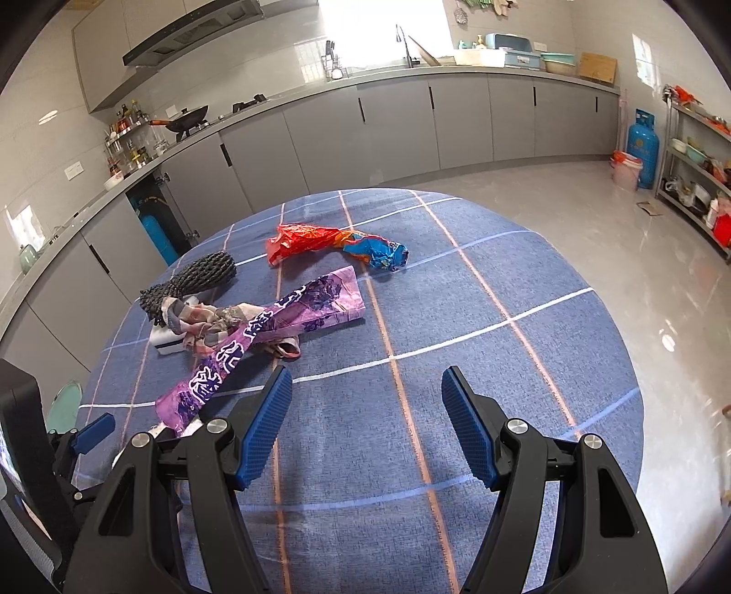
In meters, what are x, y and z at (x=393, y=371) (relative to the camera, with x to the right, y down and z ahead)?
(0.018, 0.048, 0.187)

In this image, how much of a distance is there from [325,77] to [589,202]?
2.015m

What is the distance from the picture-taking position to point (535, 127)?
151.0 cm

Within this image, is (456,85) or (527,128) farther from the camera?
(527,128)

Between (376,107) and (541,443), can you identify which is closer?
(541,443)

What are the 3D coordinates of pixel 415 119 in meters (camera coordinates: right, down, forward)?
(0.299, -1.083, 1.417)

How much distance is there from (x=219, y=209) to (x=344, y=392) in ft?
5.768

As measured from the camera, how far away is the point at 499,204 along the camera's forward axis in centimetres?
142.8

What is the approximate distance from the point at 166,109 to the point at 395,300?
2379 millimetres

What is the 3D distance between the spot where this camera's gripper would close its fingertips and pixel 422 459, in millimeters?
62

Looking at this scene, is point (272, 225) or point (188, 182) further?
point (188, 182)

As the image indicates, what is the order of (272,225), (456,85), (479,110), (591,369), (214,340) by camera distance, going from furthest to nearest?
(479,110) → (456,85) → (272,225) → (214,340) → (591,369)

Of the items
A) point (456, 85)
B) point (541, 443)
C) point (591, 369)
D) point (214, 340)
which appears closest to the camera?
point (541, 443)

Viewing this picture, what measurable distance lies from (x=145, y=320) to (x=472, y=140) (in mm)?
1949

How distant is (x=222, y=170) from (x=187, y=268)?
58.60 inches

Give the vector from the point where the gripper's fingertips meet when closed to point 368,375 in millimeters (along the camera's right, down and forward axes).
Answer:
(0, 15, 60)

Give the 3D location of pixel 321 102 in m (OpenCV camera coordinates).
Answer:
(-0.241, -1.086, 1.256)

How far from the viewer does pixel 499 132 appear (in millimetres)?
1525

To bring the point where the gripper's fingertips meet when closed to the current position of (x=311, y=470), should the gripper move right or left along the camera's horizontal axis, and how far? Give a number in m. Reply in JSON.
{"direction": "left", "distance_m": 0.034}

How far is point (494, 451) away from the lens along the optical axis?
6.6cm

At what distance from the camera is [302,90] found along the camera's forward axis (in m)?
1.184

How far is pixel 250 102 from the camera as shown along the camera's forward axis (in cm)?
133.7

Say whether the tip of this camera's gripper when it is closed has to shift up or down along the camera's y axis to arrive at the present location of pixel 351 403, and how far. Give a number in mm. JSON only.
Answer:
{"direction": "down", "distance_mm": 31}

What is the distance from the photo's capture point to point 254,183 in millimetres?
1503

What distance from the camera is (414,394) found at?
0.560 ft

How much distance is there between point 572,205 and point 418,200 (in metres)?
1.618

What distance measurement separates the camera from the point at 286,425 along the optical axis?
0.570 ft
